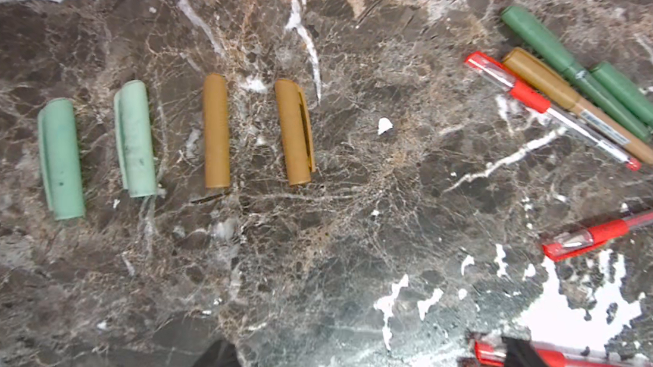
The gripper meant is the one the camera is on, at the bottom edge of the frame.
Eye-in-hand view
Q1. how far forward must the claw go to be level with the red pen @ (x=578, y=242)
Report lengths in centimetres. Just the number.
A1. 15

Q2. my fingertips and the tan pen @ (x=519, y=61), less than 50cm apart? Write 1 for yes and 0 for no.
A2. 1

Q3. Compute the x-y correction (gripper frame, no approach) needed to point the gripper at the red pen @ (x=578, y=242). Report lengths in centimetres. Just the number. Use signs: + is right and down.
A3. (14, 10)

